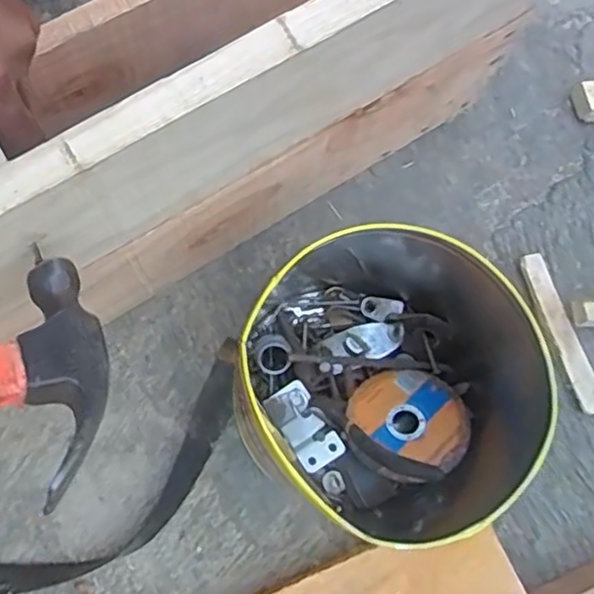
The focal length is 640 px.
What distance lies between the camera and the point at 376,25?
11.11 inches

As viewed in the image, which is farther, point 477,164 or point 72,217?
point 477,164

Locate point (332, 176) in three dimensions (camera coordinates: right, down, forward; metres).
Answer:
(0.024, -0.088, 0.456)

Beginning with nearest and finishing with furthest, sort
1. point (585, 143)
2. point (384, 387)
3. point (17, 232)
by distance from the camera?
1. point (17, 232)
2. point (384, 387)
3. point (585, 143)

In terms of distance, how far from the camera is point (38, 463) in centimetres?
43.5

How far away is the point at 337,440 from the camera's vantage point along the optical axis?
42.2 cm

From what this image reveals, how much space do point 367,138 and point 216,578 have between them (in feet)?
1.001

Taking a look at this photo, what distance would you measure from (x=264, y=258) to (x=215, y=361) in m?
0.085

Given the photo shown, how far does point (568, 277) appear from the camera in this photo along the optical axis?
50.3 centimetres

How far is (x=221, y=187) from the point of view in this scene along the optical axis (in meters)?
0.359

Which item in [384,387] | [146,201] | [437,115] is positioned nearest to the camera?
[146,201]

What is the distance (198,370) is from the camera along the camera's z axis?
459mm

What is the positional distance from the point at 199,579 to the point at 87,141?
308 millimetres

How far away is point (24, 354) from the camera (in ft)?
0.798

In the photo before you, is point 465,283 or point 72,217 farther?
point 465,283

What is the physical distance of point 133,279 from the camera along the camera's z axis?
40.4cm

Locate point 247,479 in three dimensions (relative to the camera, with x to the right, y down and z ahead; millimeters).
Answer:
(-35, 122, 449)

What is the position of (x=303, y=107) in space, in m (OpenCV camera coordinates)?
(0.003, -0.099, 0.323)

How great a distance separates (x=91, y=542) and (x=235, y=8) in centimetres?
39.0

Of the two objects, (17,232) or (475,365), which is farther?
(475,365)

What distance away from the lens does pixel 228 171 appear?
342 mm

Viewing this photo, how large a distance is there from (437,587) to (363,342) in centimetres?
15.2

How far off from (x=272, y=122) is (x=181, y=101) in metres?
0.077
